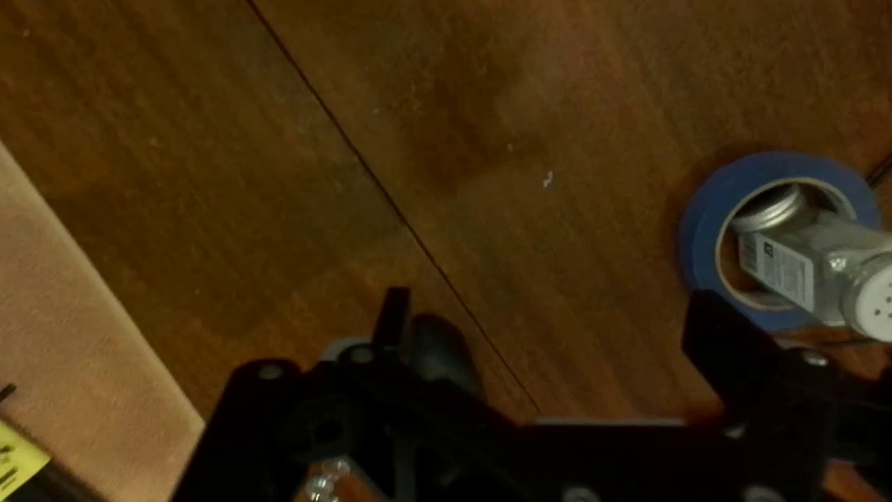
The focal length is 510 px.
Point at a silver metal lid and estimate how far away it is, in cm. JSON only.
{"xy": [778, 203], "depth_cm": 28.8}
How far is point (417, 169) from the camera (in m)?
0.32
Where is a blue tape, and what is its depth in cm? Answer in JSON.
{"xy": [760, 169], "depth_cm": 29.9}
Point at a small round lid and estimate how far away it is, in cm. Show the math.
Location: (868, 293)
Edge pixels: (866, 262), (866, 335)
Apparent size = 335 - 262 = 73 px
Actual size ≈ 3.6 cm
Distance from the camera = focal length × actual size / apparent size = 510 × 3.6 / 73 = 25.2 cm
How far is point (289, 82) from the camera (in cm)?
30.0
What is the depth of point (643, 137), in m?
0.31
